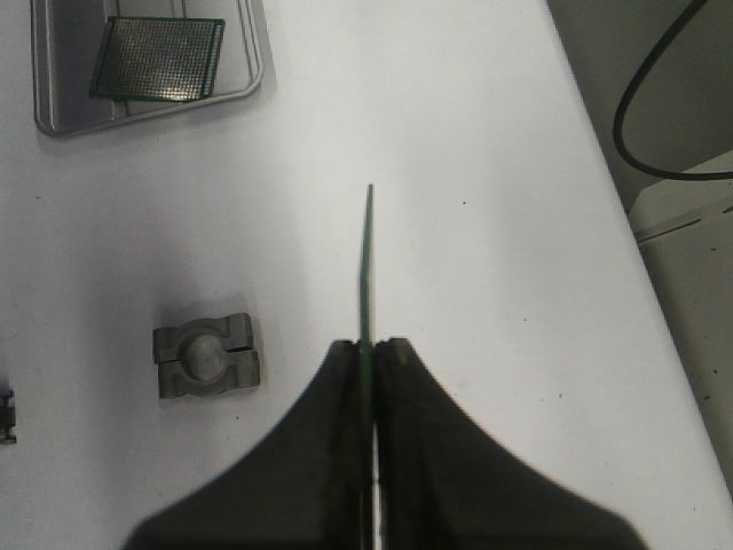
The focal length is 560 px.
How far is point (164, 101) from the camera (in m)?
0.35
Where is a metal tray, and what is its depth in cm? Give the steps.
Location: (67, 25)
Edge pixels: (33, 68), (261, 62)
Apparent size = √((261 - 33)² + (68 - 62)²) = 228 px
Real size ≈ 14.6 cm
Depth = focal length · real size / apparent size = 560 · 14.6 / 228 = 35.9 cm
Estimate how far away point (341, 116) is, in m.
0.34
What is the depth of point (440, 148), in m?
0.33
